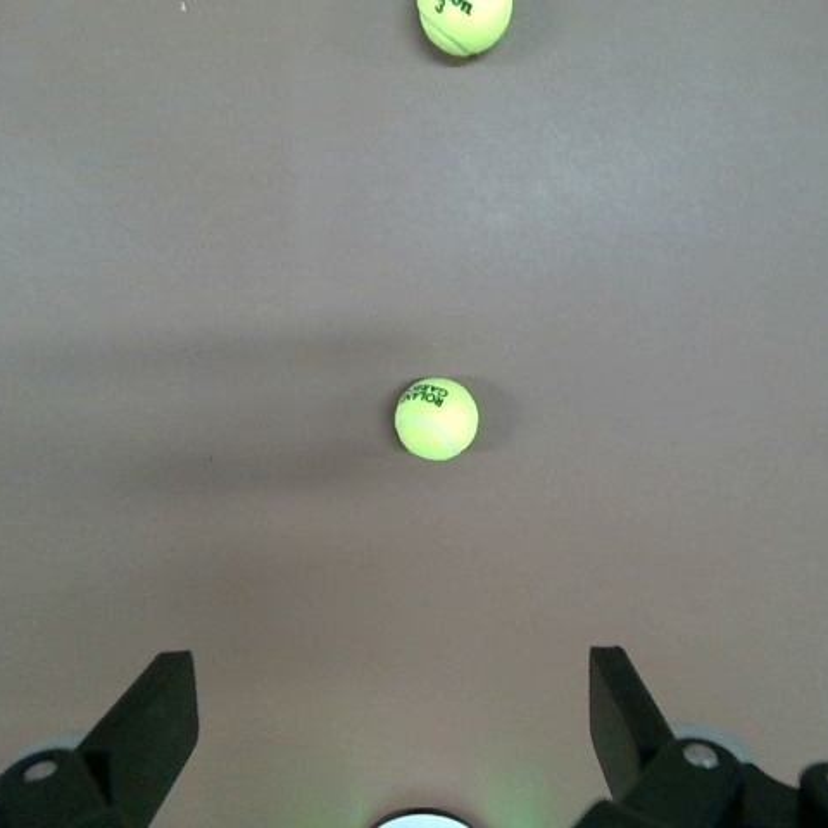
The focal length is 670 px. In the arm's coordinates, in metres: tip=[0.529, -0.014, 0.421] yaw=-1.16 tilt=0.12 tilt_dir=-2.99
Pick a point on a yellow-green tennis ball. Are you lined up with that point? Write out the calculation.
Yellow-green tennis ball: pixel (439, 413)
Where the gripper would land: (432, 379)
Offset right in the image ≈ 0.006 m
Offset up in the image ≈ -0.022 m
Image right, in the arm's axes = (cos(yaw), sin(yaw)) = (cos(-1.16), sin(-1.16)) = (0.399, -0.917)
Image up, in the arm's axes = (-sin(yaw), cos(yaw)) = (0.917, 0.399)
Move = offset right × image right + offset up × image up = 0.006 × (0.399, -0.917) + (-0.022) × (0.917, 0.399) = (-0.018, -0.014) m
Target = tip + move = (0.529, -0.014) + (-0.018, -0.014) = (0.511, -0.028) m
Length of the move = √((-0.018)² + (-0.014)²) = 0.023 m
Lined up (within 0.02 m)? 0.023 ≥ 0.02, so no
